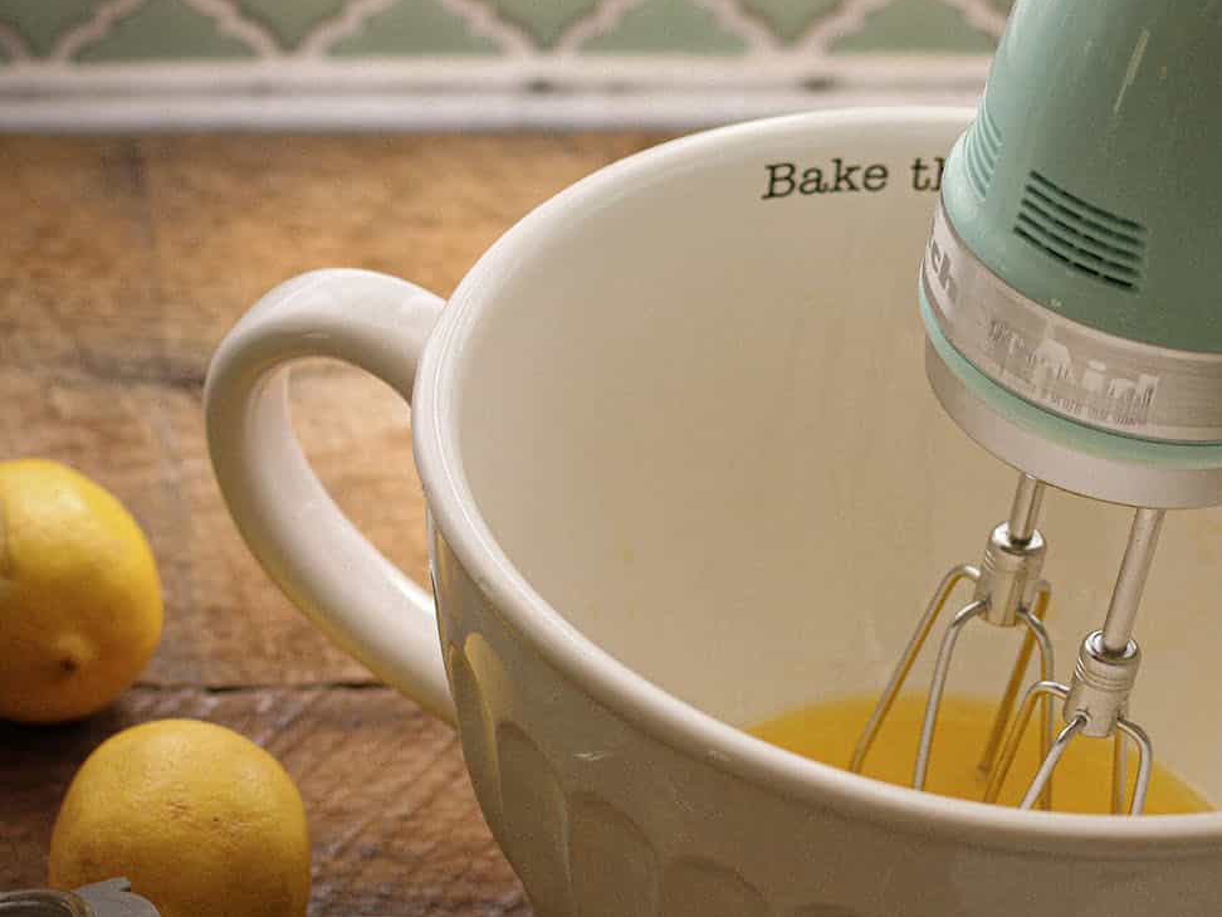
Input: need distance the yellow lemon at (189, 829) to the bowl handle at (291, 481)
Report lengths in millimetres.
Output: 95 mm
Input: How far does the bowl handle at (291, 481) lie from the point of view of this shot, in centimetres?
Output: 90.0 cm
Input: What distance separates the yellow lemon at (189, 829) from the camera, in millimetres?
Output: 877 mm
